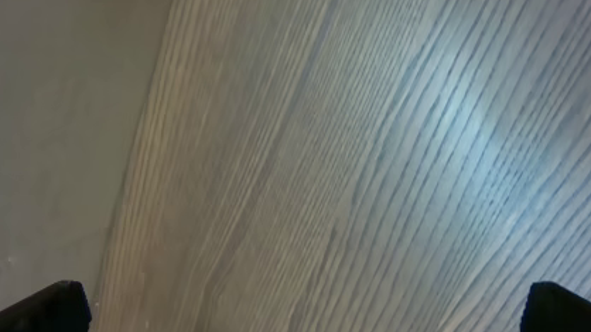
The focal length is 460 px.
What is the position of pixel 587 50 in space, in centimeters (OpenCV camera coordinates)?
(19.8, -7.9, 30.4)

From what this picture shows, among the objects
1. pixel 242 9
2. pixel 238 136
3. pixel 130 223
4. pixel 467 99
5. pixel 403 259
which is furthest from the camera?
pixel 130 223

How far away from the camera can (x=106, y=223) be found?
0.57m

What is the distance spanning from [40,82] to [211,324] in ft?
1.02

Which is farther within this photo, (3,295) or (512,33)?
(3,295)

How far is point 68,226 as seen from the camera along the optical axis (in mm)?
512

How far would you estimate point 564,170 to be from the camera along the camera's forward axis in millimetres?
325

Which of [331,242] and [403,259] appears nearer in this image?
[403,259]

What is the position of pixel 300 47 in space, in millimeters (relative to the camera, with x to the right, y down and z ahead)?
(5, -107, 407)

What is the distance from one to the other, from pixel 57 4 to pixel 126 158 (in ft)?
0.70

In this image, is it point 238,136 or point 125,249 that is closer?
point 238,136

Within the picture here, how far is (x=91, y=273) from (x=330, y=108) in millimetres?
396

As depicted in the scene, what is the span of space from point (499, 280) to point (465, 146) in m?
0.11

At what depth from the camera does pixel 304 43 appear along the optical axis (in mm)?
405

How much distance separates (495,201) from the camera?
353 millimetres

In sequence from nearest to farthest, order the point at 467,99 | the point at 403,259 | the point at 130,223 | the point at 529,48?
the point at 529,48, the point at 467,99, the point at 403,259, the point at 130,223

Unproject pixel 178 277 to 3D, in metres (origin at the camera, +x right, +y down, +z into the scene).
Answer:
(-0.135, 0.129, 0.539)

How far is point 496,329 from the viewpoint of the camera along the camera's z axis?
14.66 inches

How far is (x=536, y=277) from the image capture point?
0.35 meters

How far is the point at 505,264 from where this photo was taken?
35.9cm

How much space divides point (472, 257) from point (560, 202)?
7.9 cm

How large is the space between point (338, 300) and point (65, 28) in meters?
0.34

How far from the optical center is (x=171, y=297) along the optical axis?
1.808 ft
